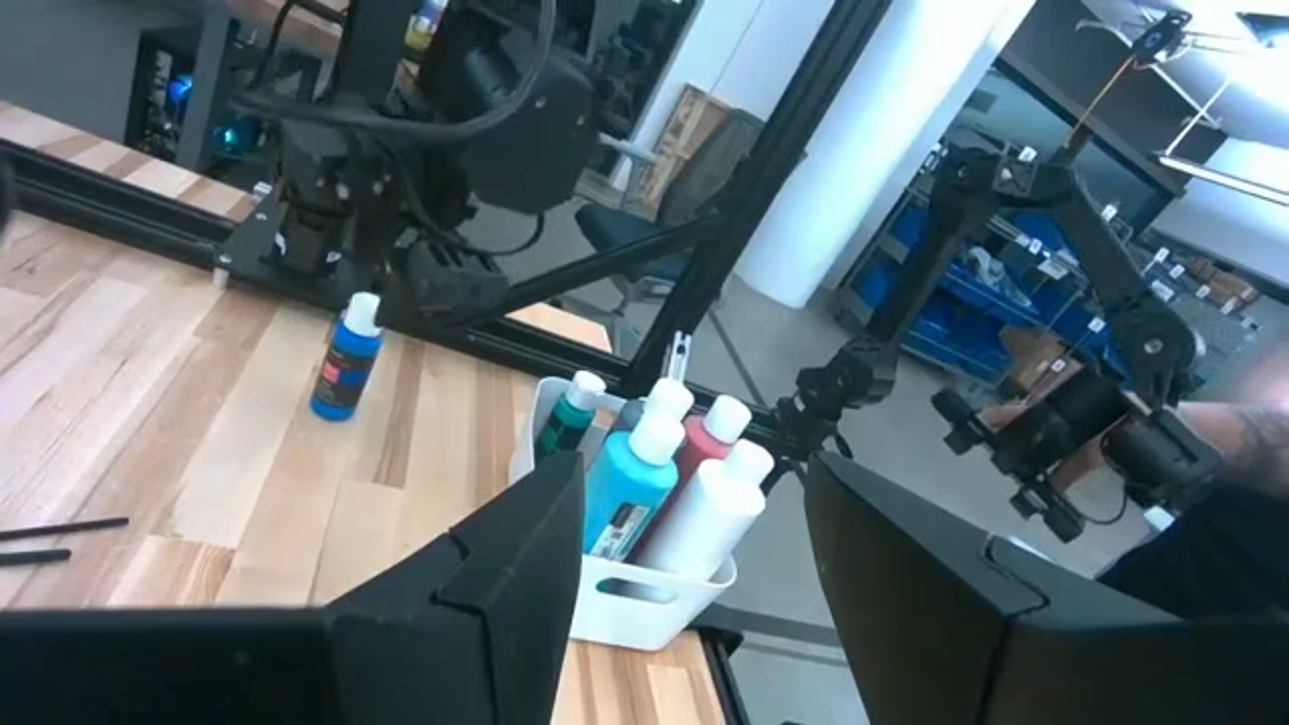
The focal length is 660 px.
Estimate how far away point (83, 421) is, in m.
0.393
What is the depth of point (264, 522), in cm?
39.6
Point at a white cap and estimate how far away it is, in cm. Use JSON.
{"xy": [728, 419], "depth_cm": 44.9}
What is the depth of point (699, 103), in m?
4.389
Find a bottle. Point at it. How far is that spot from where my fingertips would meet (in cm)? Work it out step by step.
Where the fingertips would meet: at (709, 483), depth ≈ 11.0 cm
Bottle: at (355, 339), depth ≈ 46.7 cm
Ahead = object depth - fingertip depth = 46.7 - 11.0 = 35.7 cm
Right of the fingertips ≈ -22.0 cm
Down from the fingertips ≈ -4.0 cm
Straight-line distance = √(ahead² + right² + down²) = √(35.7² + (-22.0)² + (-4.0)²) = 42.1 cm
